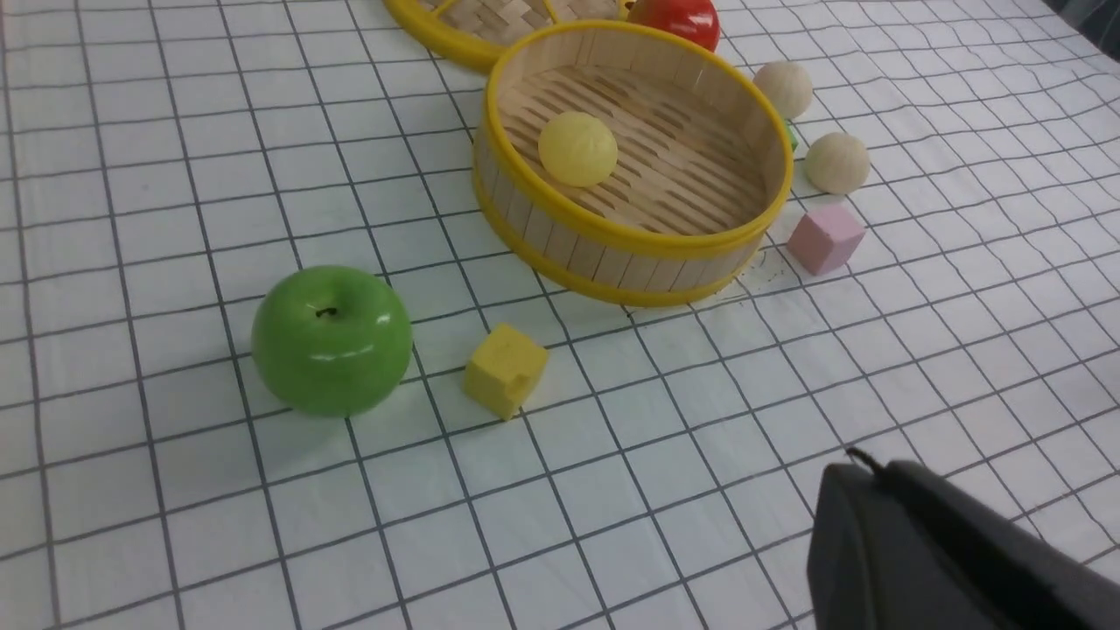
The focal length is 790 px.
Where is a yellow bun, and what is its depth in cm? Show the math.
Position in the image: (577, 147)
Opposite edges: (538, 149), (617, 149)
Apparent size = 617 - 538 = 79 px
True size ~ 5.3 cm
Depth = focal length * true size / apparent size = 790 * 5.3 / 79 = 53.0 cm
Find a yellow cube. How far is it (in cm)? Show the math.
Position in the image: (507, 360)
Opposite edges: (481, 404), (527, 336)
Apparent size = sqrt((527 - 481)**2 + (404 - 336)**2) = 82 px
True size ~ 4.8 cm
Depth = focal length * true size / apparent size = 790 * 4.8 / 82 = 46.2 cm
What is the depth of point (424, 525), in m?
0.42
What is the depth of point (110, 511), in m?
0.39
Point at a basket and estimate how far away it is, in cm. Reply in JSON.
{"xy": [643, 239], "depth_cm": 47.9}
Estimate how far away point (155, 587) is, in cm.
37.1
